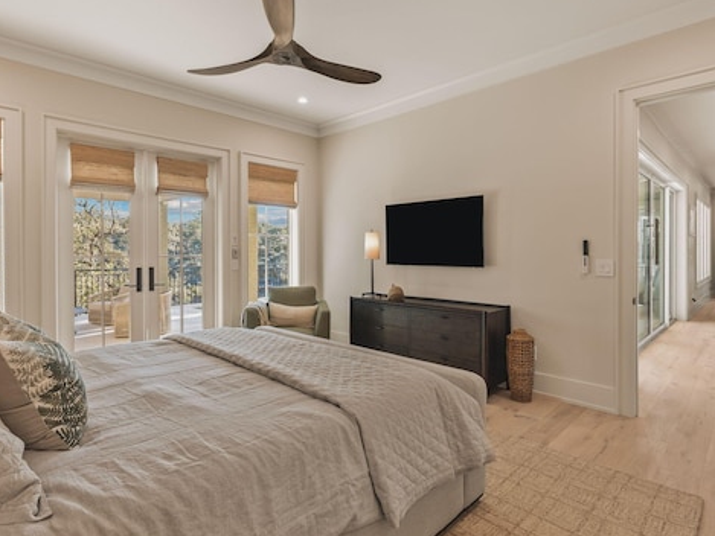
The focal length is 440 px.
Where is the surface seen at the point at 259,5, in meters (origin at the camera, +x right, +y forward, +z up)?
(-0.64, 2.76, 1.71)

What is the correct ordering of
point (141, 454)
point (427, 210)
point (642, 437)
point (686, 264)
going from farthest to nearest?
point (686, 264)
point (427, 210)
point (642, 437)
point (141, 454)

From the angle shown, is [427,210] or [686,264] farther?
[686,264]

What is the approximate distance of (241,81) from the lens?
13.1 feet

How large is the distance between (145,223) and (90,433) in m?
3.16

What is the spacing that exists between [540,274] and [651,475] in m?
1.62

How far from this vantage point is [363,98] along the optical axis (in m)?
4.43

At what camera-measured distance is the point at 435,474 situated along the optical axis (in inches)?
66.8

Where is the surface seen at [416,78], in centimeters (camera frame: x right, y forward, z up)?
(54, 395, 175)

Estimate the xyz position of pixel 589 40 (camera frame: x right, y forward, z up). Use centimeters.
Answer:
(171, 320, 169)

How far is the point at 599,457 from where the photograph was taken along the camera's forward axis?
2589 millimetres

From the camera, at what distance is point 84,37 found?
312 centimetres

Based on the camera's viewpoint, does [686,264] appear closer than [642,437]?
No

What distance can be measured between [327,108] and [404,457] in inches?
160

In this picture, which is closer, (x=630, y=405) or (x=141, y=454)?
(x=141, y=454)

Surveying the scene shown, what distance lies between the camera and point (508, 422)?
312cm

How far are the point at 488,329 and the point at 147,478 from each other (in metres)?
2.91

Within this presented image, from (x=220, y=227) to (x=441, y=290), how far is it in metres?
2.37

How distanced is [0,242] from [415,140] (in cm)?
369

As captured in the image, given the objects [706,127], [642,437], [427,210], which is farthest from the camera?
[706,127]

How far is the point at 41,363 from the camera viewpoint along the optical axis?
1.28 m

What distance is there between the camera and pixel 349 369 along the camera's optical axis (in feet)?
6.45

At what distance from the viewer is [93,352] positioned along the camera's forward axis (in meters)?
2.29
